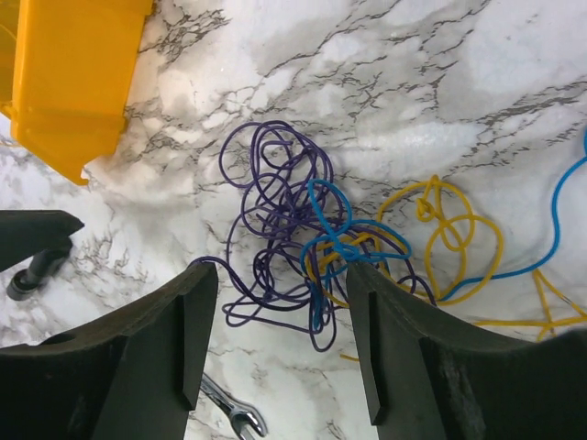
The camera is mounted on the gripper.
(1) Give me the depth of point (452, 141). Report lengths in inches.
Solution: 6.4
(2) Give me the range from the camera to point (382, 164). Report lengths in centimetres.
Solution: 18.1
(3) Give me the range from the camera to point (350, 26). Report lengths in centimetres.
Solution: 18.0
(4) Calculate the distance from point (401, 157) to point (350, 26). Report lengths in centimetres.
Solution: 7.1
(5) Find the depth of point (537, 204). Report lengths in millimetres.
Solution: 148
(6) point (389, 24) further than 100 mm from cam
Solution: Yes.
